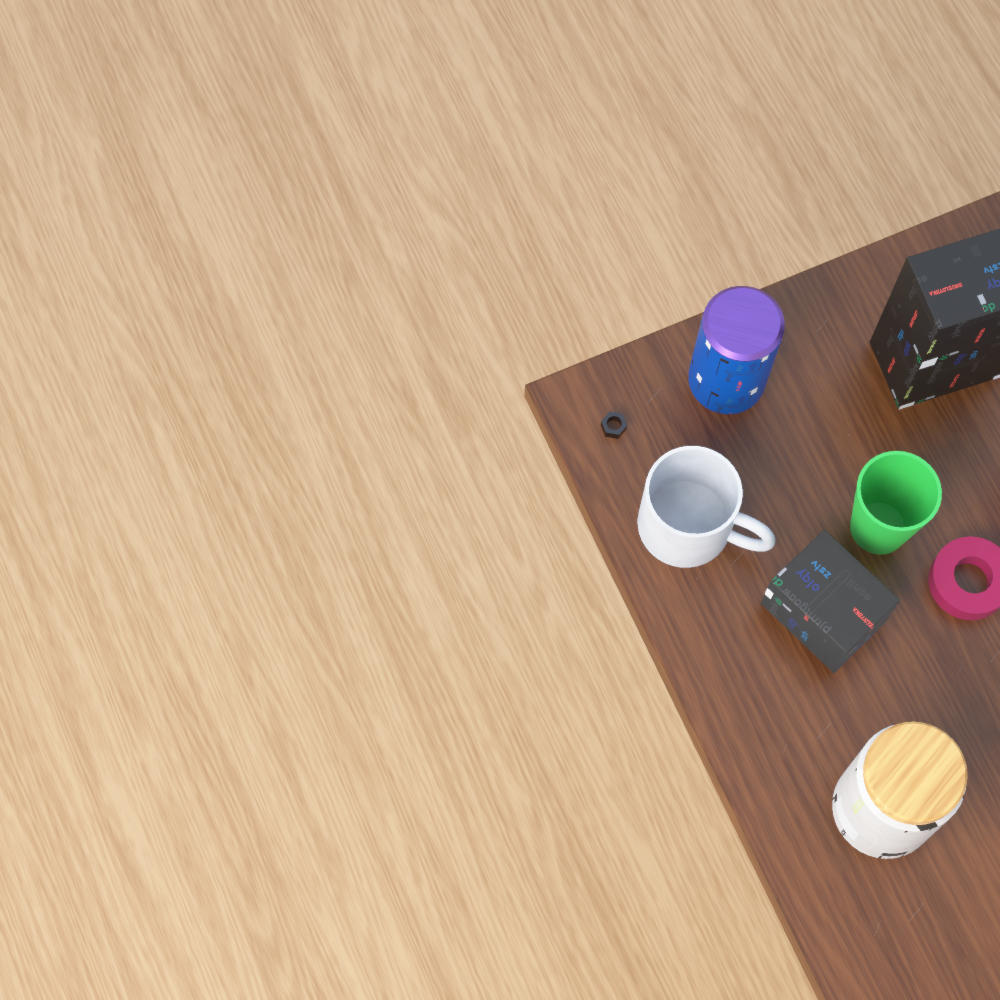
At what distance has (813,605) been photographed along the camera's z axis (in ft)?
5.628

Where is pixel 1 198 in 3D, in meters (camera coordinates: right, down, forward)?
(-0.665, -0.402, 2.891)

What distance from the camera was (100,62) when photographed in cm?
296.3

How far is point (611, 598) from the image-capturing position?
2.719m

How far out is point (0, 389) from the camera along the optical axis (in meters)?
2.799

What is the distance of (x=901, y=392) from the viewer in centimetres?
181.9

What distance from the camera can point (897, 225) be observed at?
2901mm

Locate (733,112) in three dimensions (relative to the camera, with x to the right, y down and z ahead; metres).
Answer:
(0.318, -0.528, 2.954)

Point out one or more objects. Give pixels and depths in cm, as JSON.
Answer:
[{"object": "cup", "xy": [893, 501], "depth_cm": 180.0}, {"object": "box", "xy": [829, 601], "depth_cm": 171.7}]

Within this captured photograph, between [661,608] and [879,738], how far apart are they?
245 mm

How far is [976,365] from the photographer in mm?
1800

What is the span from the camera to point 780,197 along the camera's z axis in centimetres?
291.2

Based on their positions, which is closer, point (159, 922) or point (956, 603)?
point (956, 603)

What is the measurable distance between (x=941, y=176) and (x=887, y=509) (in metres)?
1.236

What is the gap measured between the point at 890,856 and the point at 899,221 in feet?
4.560

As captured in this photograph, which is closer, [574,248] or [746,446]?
[746,446]

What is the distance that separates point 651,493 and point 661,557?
0.056 meters

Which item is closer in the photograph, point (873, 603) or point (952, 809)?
point (952, 809)
